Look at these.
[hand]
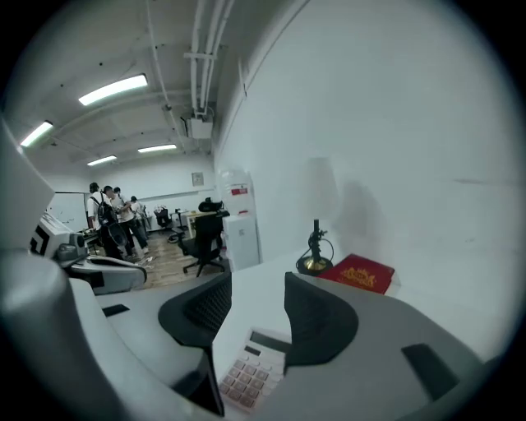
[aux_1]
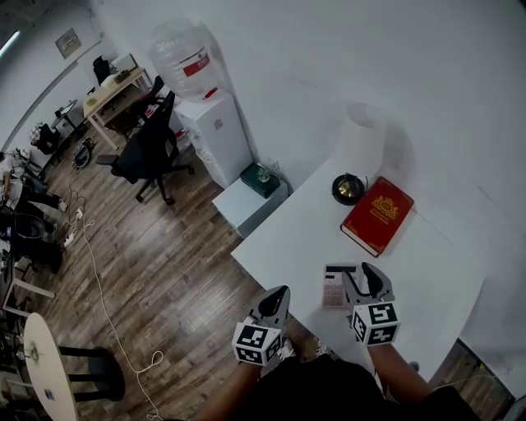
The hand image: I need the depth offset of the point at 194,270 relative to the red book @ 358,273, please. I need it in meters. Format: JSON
{"estimate_m": 1.39}
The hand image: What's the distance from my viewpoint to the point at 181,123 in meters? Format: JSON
{"estimate_m": 2.49}
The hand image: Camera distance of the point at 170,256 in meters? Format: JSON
{"estimate_m": 2.12}
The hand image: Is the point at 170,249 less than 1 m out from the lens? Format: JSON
{"estimate": false}
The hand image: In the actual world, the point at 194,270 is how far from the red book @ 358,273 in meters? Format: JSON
{"estimate_m": 2.07}
